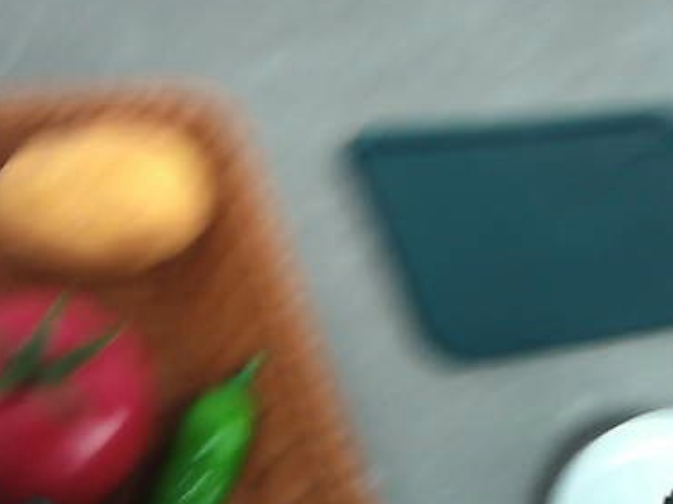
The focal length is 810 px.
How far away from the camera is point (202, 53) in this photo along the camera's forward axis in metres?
0.524

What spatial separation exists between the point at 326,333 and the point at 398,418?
0.058 meters

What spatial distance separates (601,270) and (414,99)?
16.3 cm

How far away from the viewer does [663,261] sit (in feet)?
1.627

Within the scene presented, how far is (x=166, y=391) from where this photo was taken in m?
0.376

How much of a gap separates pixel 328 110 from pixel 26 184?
0.215 m

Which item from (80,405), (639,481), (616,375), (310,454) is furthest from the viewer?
(616,375)

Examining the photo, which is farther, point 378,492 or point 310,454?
point 378,492

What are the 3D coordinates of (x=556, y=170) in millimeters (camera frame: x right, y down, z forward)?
(141, -52, 524)

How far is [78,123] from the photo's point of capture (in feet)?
1.289

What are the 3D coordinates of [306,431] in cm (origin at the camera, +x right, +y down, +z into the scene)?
(-1.2, 7.2, 32.4)

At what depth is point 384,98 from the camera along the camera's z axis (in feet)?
1.755

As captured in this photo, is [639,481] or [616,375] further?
[616,375]

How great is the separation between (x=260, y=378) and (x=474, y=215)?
0.193m

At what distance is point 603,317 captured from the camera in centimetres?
46.1

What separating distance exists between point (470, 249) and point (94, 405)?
0.246 meters

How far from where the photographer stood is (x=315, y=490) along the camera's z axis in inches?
12.46

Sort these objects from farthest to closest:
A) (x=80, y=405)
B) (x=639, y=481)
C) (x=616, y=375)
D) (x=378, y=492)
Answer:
(x=616, y=375) → (x=639, y=481) → (x=378, y=492) → (x=80, y=405)

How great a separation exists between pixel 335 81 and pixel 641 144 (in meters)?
0.210

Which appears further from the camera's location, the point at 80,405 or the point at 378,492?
the point at 378,492

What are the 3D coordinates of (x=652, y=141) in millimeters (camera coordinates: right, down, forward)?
(214, -75, 558)

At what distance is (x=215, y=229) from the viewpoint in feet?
1.294

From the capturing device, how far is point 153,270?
1.342 ft
